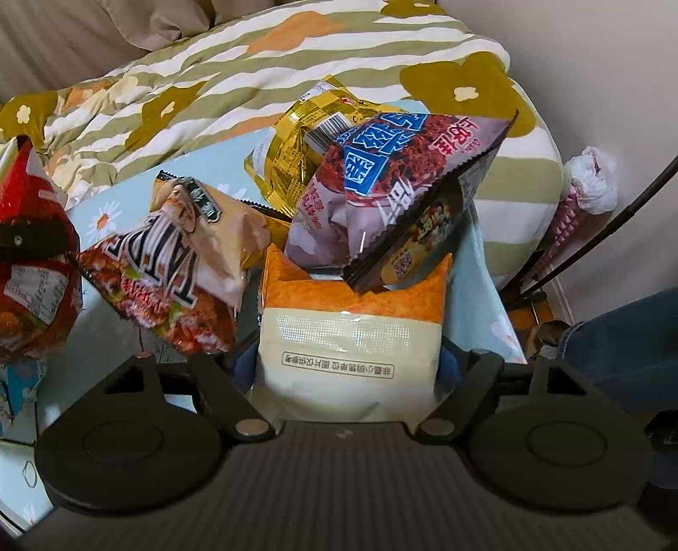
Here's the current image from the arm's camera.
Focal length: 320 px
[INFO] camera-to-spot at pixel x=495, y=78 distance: 0.49 m
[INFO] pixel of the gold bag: x=297, y=153
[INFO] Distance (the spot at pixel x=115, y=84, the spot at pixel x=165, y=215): 1.06 m
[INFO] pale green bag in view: N
